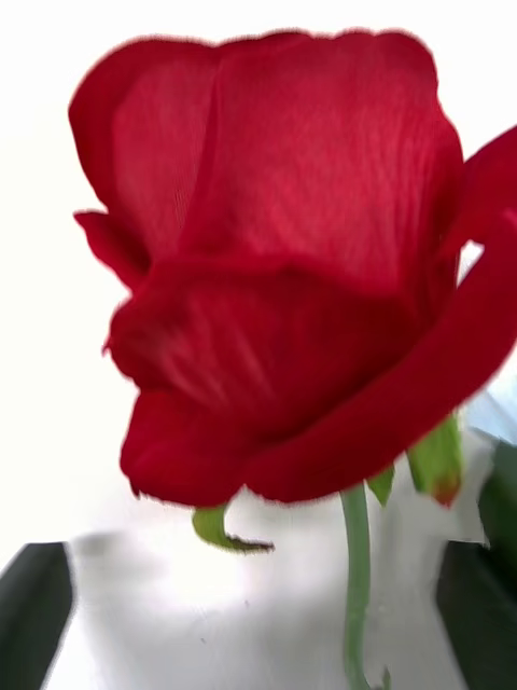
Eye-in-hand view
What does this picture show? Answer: A close-up of a red rose with a green stem against a whitish background, with dark gripper fingers at the lower edges.
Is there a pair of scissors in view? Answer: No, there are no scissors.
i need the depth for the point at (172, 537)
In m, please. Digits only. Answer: 0.116
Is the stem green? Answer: Yes, it's green.
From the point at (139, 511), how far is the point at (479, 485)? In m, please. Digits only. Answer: 0.096
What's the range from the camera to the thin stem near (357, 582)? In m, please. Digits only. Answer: 0.119
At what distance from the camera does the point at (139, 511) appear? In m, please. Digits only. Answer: 0.116
